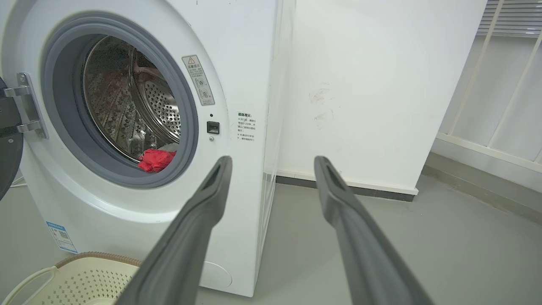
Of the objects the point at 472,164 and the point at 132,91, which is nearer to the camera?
the point at 132,91

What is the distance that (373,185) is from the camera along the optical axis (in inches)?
39.32

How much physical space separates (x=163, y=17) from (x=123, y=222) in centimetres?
45.6

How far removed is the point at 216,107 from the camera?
0.358 m

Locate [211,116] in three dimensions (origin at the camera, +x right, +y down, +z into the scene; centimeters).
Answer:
(-10.3, -6.0, 36.6)

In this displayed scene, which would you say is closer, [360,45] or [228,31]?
[228,31]

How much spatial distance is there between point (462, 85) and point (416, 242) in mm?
1023

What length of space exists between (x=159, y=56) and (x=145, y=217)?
0.361m

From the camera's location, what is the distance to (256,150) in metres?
0.359

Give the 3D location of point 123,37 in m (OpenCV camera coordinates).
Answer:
(-0.238, -0.185, 0.331)

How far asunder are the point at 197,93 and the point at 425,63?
2.879ft

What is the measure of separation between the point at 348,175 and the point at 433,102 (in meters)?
0.462

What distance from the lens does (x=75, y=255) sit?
1.523ft

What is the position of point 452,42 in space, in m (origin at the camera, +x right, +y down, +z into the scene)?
(0.679, -0.401, 0.744)

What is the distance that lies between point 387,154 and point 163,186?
914 millimetres

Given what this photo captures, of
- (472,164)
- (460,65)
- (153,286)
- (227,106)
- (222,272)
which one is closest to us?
(153,286)

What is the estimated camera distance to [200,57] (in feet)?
1.073

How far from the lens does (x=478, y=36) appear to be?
1.072m

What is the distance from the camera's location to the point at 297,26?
0.790 meters

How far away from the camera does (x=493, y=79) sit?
1.094 meters

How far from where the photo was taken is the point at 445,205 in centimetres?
99.9

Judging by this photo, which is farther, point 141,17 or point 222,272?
point 222,272

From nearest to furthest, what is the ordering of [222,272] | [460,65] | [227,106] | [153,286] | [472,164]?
[153,286] → [227,106] → [222,272] → [460,65] → [472,164]
